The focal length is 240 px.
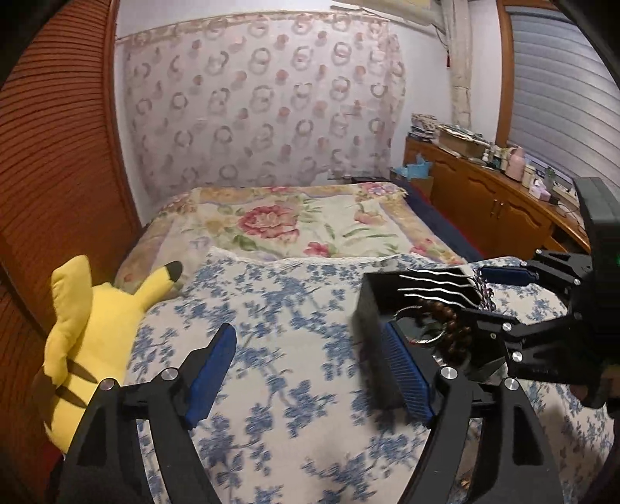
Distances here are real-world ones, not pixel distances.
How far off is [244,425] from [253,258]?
0.663m

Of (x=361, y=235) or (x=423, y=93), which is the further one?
(x=423, y=93)

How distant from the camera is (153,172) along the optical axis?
1.592 m

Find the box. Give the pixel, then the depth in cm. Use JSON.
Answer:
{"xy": [372, 310], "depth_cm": 20.9}

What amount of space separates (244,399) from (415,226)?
1027 mm

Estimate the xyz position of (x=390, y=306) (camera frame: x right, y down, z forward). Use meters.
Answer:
(0.094, 0.050, 0.263)

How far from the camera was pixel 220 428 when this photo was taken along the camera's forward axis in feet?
0.531

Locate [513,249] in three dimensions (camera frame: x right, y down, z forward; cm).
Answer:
(123.8, -8.8, 105.1)

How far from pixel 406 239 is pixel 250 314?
80.8 cm

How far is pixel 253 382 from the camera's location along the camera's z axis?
0.662ft

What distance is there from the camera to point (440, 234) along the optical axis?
37.74 inches

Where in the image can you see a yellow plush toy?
(85, 330)

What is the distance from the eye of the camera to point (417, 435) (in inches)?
6.06

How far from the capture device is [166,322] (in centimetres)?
25.0

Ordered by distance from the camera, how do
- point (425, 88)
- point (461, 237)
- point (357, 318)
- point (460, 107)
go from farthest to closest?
point (425, 88)
point (460, 107)
point (461, 237)
point (357, 318)

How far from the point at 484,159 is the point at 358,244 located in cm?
138.9

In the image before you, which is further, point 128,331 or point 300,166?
point 300,166

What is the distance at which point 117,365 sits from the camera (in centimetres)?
30.3

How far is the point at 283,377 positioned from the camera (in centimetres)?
20.7
